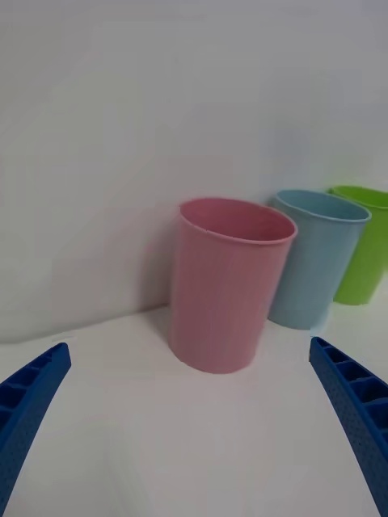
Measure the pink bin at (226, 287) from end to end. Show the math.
Real size ≈ 26.9 cm
Edges: (218, 373), (241, 200)
Apparent size = √((241 − 218)² + (373 − 200)²) = 175 px
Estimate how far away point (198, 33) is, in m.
0.413
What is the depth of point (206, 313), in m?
0.429
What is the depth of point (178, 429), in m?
0.390
